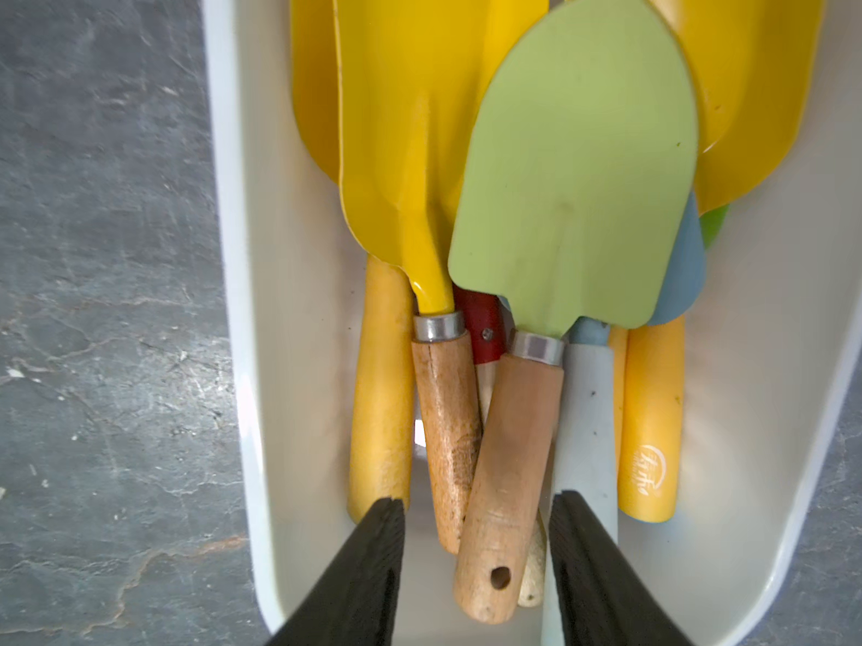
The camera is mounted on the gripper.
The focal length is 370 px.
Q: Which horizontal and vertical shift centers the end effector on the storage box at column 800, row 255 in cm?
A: Right 10.0 cm, up 5.3 cm.
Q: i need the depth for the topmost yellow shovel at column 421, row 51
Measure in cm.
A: Approximately 10.3 cm.
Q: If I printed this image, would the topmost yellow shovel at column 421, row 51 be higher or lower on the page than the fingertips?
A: Higher.
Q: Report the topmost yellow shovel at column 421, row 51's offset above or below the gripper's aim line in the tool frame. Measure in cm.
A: Up 10.4 cm.
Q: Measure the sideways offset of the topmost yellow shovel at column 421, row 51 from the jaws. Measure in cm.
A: Left 1.7 cm.
